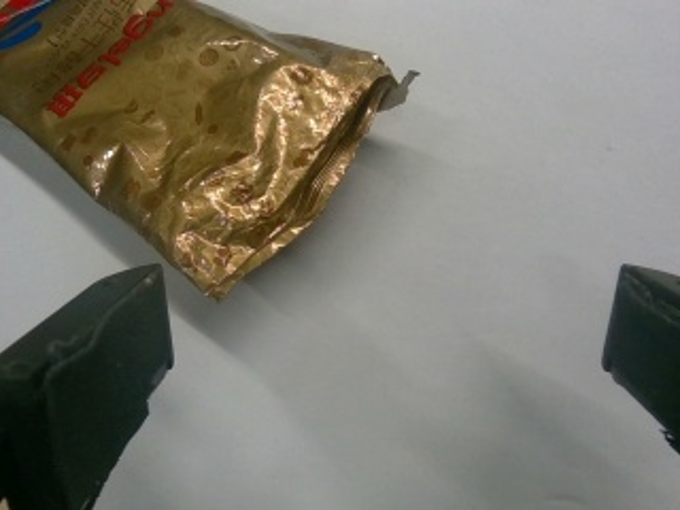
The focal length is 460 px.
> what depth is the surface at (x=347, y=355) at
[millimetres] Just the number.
129
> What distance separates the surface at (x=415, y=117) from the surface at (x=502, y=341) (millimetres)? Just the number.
88
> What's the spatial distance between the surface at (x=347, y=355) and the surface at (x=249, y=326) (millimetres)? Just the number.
30
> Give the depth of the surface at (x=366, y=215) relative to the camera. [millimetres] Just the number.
151
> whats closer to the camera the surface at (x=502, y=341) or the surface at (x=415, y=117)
surface at (x=502, y=341)
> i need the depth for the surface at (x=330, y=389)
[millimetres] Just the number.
125
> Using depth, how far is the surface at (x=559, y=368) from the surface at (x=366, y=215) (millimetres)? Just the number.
72
